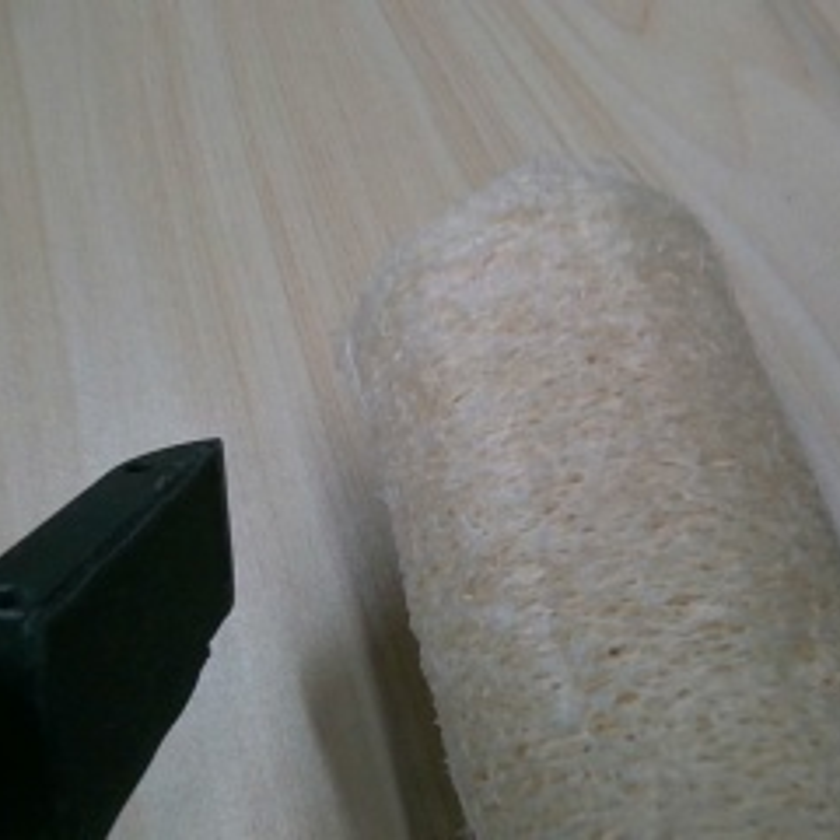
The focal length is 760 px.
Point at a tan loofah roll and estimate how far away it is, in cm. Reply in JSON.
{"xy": [663, 673], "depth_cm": 6.3}
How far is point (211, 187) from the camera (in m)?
0.155
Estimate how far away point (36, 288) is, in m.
0.148
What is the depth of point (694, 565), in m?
0.067
